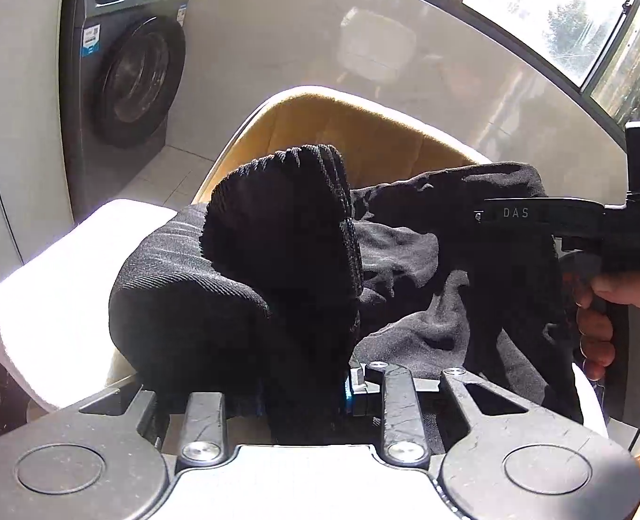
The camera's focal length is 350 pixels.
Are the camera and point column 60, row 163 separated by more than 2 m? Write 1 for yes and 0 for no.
0
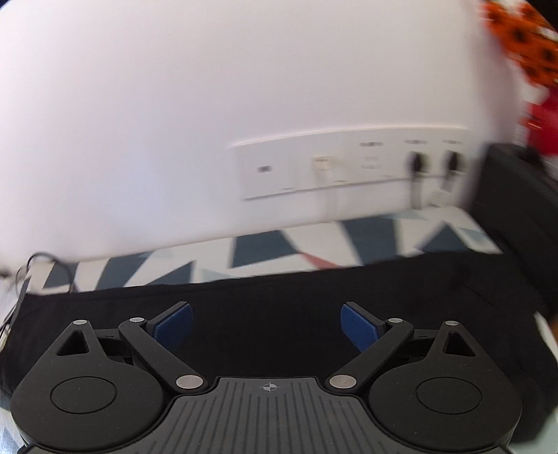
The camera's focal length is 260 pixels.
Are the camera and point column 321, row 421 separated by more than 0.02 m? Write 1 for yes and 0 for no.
1
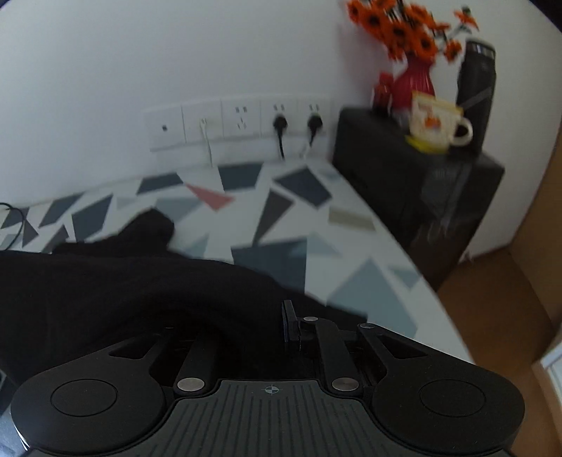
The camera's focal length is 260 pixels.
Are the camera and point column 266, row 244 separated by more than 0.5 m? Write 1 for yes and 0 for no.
0
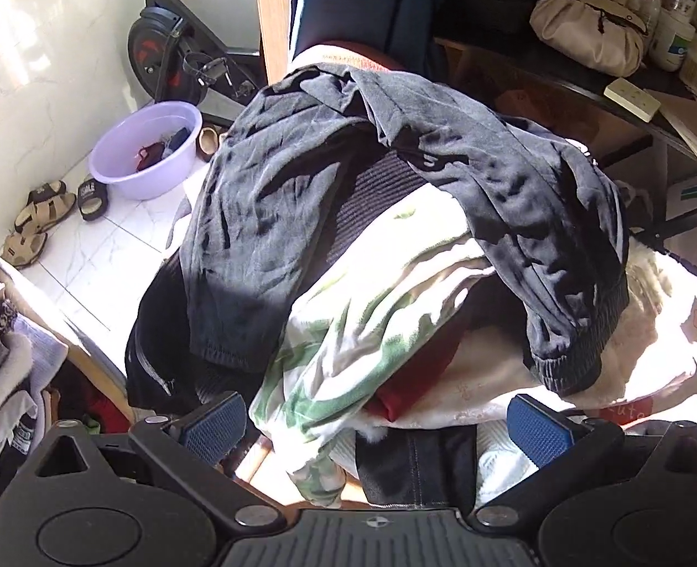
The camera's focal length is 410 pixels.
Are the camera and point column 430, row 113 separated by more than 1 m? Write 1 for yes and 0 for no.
0
